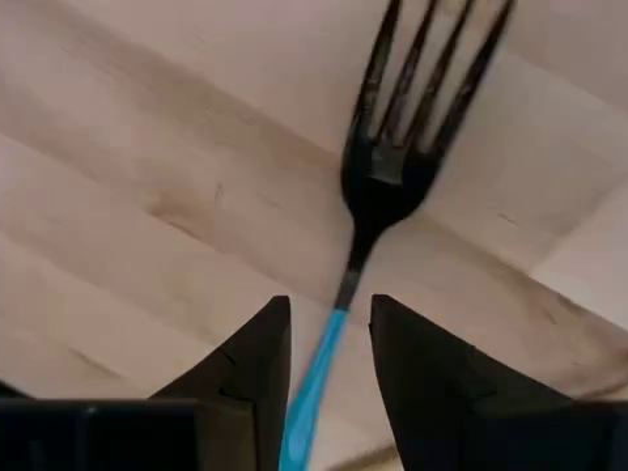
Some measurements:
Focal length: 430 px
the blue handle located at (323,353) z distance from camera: 15 centimeters
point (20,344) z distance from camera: 19 centimeters
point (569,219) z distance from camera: 11 centimeters
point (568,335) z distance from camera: 12 centimeters
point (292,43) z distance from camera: 10 centimeters
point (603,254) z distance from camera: 11 centimeters
